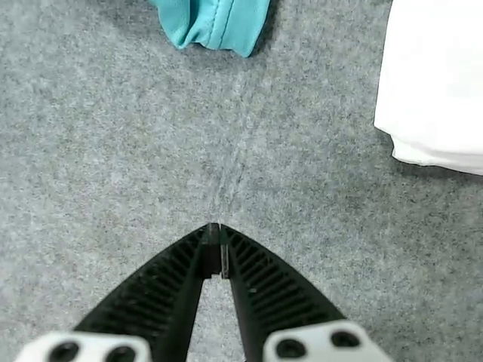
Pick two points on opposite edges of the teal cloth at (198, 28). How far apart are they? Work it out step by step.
True span ≈ 5.2 cm
Opposite edges: (163, 28), (261, 28)
Apparent span = 261 − 163 = 98 px
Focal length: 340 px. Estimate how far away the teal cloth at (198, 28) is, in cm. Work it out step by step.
Depth = focal length × true span ÷ apparent span = 340 × 5.2 ÷ 98 = 18.0 cm
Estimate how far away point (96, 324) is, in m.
0.081
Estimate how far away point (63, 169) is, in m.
0.221
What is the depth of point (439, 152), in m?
0.175
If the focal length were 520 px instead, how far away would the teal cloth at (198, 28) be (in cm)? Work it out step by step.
Depth = focal length × true span ÷ apparent span = 520 × 5.2 ÷ 98 = 27.6 cm
